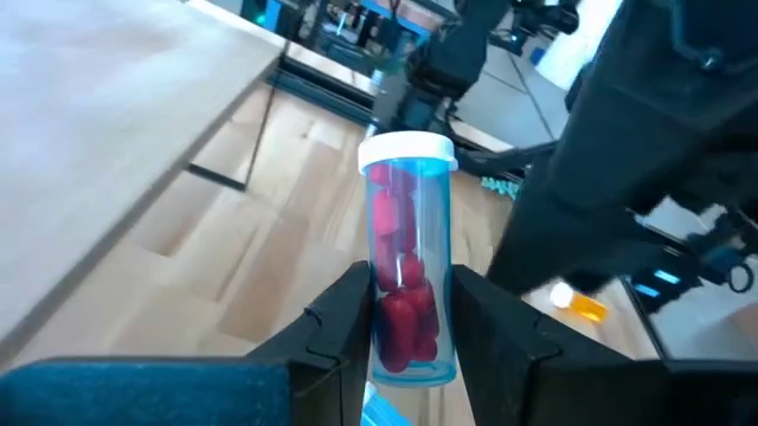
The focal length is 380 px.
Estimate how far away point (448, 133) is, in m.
0.599
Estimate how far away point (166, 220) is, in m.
0.318
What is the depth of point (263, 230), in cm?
35.4
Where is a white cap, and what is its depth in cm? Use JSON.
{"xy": [393, 146], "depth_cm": 10.0}
